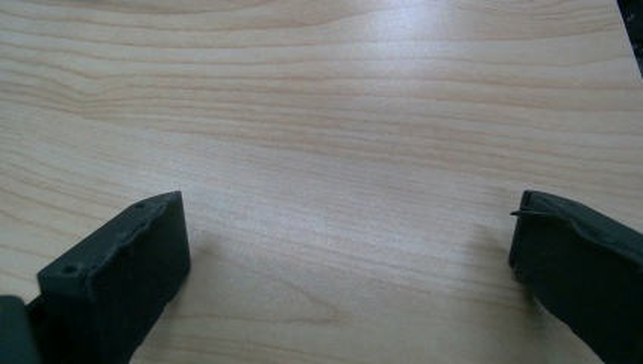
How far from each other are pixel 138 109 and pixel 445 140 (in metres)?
0.112

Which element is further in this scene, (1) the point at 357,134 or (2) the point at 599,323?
(1) the point at 357,134

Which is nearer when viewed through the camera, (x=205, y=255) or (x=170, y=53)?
(x=205, y=255)

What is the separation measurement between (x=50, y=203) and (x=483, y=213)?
0.137 meters

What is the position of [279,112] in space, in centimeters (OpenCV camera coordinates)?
(-1.5, -2.5, 12.0)

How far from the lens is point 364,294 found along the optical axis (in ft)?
0.300

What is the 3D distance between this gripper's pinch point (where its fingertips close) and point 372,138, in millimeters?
24

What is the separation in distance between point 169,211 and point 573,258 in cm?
8.6

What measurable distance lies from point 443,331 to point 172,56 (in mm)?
138

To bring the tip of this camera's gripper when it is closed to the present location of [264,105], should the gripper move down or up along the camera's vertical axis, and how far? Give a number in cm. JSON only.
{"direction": "up", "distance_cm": 3.5}

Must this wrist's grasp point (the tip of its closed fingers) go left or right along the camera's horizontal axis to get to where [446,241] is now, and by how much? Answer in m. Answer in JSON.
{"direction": "right", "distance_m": 0.029}

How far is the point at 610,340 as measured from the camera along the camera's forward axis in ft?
0.193

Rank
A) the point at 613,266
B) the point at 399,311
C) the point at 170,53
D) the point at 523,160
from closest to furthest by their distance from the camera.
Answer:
1. the point at 613,266
2. the point at 399,311
3. the point at 523,160
4. the point at 170,53

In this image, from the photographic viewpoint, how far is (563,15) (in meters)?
0.144

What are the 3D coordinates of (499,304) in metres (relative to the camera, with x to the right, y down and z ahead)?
(0.049, 0.034, 0.090)

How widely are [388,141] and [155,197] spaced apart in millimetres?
75

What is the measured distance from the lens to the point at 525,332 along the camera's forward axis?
3.41 inches

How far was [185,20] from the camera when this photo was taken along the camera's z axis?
0.144 m

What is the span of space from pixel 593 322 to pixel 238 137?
4.15 inches

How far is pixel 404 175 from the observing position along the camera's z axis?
0.356 feet

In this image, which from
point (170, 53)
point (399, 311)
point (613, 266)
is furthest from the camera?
point (170, 53)

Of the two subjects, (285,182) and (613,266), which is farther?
(285,182)

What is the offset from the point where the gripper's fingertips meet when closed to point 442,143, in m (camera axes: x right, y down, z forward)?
(0.033, -0.020, 0.002)

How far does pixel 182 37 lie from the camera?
0.456 ft

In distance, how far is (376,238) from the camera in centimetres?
9.9

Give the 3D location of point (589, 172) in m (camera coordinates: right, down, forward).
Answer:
(0.089, -0.003, 0.109)

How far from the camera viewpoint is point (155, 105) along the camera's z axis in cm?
12.2
